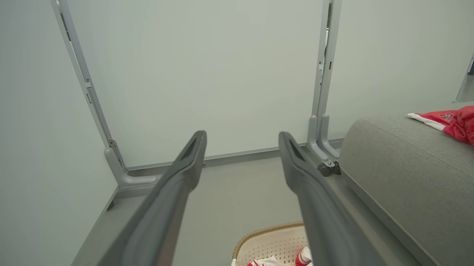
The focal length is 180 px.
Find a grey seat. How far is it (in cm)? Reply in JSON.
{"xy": [407, 164], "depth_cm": 45.7}
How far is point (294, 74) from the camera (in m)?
0.813
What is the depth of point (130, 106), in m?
0.746
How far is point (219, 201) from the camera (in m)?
0.745
